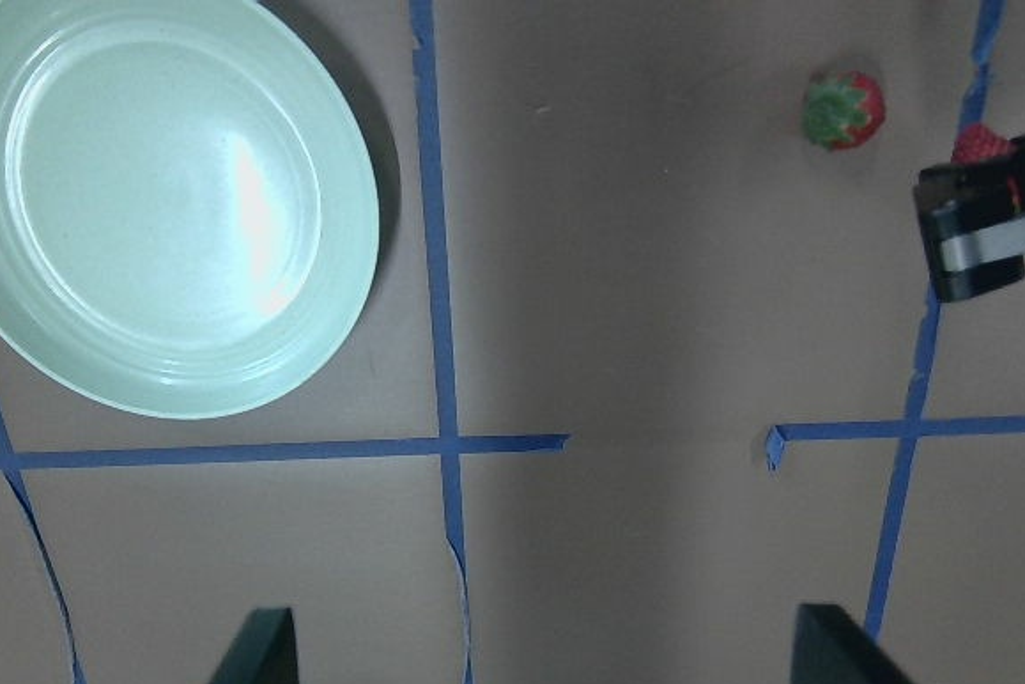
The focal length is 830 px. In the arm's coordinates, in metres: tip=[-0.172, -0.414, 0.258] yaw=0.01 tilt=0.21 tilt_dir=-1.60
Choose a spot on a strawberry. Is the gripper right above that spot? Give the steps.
Strawberry: pixel (845, 107)
Going straight down, the gripper lands at: (521, 284)
Gap right in the image: about 0.132 m
Gap up in the image: about 0.079 m
Image right, in the arm's axes = (cos(yaw), sin(yaw)) = (cos(0.01), sin(0.01)) = (1.000, 0.010)
Image up, in the arm's axes = (-sin(yaw), cos(yaw)) = (-0.010, 1.000)
Move = gap right * image right + gap up * image up = 0.132 * (1.000, 0.010) + 0.079 * (-0.010, 1.000) = (0.131, 0.080) m
Target = tip + move = (-0.172, -0.414) + (0.131, 0.080) = (-0.041, -0.334) m
Distance to move = sqrt(0.131^2 + 0.080^2) = 0.153 m
Lined up (within 0.02 m)? 0.153 >= 0.02, so no
